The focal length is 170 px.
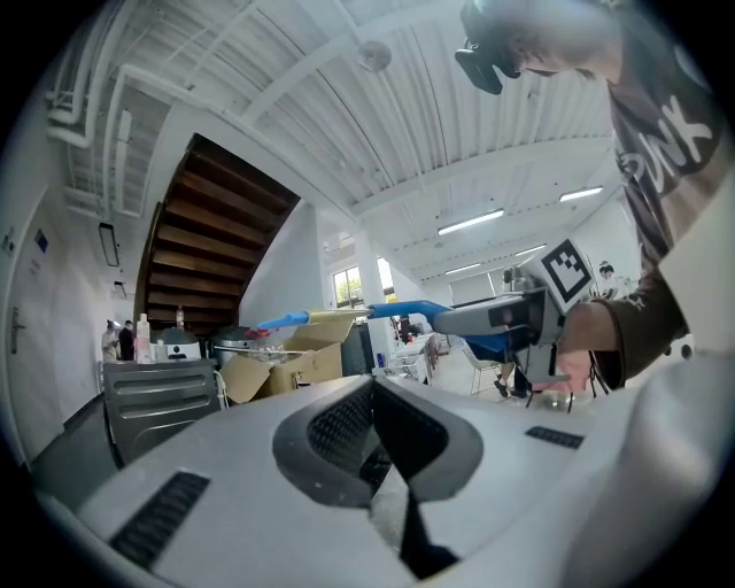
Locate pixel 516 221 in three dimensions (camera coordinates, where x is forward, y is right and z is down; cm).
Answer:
(310.1, 338.1, -164.5)

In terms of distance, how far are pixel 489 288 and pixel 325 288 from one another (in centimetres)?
537.4

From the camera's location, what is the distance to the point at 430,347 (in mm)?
3325

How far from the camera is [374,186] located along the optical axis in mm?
2035

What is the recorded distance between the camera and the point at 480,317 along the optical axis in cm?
16.3

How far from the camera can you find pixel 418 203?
7.991ft

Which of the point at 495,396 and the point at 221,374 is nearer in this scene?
the point at 221,374

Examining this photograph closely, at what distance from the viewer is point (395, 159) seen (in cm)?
165.2

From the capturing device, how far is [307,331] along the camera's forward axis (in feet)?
4.92

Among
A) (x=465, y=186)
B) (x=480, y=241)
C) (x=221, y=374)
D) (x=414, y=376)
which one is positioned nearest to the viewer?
(x=221, y=374)

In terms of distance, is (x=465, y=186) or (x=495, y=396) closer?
(x=495, y=396)

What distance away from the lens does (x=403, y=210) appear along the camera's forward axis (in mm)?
2565

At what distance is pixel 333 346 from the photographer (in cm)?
119.9

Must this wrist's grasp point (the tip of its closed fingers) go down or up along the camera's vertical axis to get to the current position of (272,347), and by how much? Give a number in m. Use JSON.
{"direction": "down", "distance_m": 0.283}

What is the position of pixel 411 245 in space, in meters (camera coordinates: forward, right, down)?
(3.757, 0.964, -1.068)

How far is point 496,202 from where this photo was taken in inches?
98.10

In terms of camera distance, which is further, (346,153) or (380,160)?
(380,160)

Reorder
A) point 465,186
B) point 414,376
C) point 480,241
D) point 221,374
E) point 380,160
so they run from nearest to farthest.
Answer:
1. point 221,374
2. point 414,376
3. point 380,160
4. point 465,186
5. point 480,241

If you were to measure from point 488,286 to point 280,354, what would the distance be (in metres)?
5.93

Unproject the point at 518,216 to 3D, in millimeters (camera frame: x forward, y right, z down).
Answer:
(2925, 3290, -1678)

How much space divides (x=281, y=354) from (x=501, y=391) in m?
2.48

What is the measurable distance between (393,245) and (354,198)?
164.0 cm

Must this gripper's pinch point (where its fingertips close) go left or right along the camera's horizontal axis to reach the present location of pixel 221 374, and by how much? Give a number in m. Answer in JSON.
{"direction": "left", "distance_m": 0.919}

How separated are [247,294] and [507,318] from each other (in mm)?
2907

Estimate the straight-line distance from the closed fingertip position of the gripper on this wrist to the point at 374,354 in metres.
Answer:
2.28

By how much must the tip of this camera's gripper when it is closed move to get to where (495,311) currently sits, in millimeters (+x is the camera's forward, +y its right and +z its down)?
(46, 124, -33)

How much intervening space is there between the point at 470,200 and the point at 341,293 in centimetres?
391.2
